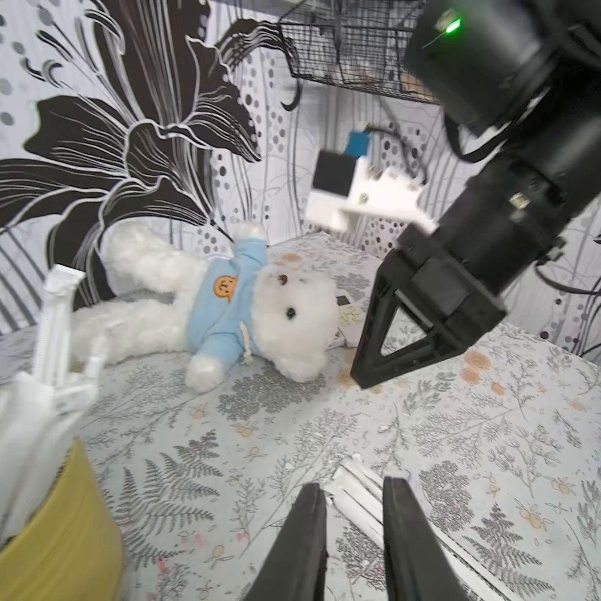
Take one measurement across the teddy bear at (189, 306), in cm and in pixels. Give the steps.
Physical span ≈ 28.5 cm
Endpoints: (90, 306), (336, 306)
Span in pixels = 336 - 90 = 246 px
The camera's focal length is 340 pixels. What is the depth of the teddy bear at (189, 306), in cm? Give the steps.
Depth = focal length × physical span / span in pixels = 340 × 28.5 / 246 = 39.4 cm
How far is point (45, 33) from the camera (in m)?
0.392
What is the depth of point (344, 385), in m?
0.438
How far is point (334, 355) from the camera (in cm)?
48.2
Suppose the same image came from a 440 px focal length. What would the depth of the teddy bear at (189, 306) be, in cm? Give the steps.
Depth = focal length × physical span / span in pixels = 440 × 28.5 / 246 = 51.0 cm
